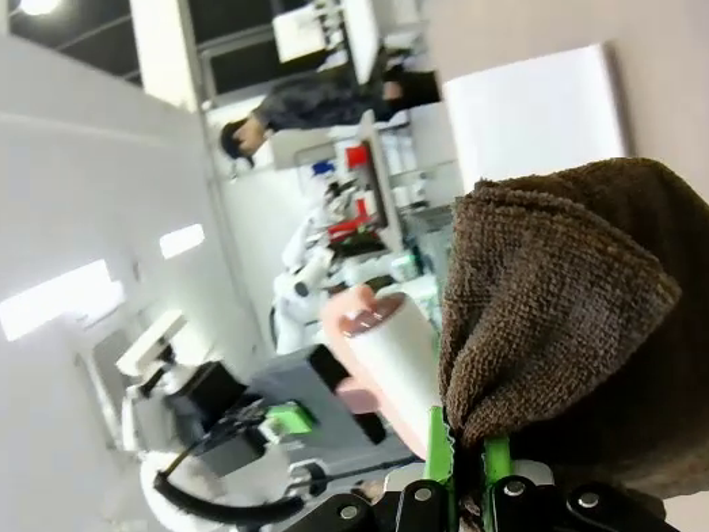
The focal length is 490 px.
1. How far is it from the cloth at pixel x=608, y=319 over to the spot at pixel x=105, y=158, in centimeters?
Estimated: 373.1 cm.
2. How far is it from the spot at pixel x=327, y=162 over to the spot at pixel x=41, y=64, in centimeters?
Estimated: 370.6 cm.
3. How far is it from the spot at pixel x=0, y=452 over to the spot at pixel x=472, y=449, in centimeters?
Estimated: 219.7 cm.
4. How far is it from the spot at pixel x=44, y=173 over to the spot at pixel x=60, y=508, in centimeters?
Estimated: 180.8 cm.
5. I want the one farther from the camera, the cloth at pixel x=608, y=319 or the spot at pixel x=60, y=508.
The spot at pixel x=60, y=508, by depth.
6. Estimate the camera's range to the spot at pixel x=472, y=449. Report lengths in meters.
Roughly 0.125 m from the viewpoint.
